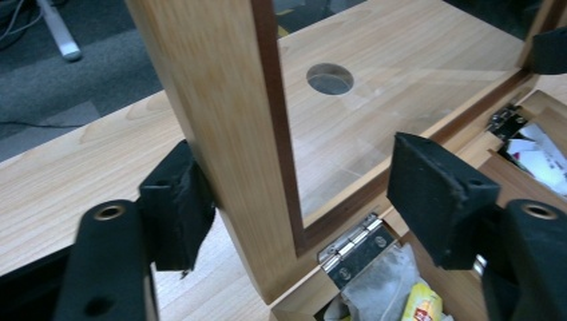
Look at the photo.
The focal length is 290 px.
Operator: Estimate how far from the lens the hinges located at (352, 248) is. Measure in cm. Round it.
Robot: about 13 centimetres
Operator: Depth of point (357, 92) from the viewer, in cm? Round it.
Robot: about 30 centimetres
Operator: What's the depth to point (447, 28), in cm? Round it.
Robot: about 37 centimetres
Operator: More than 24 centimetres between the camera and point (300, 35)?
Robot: yes
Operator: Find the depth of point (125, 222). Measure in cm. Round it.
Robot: about 6 centimetres
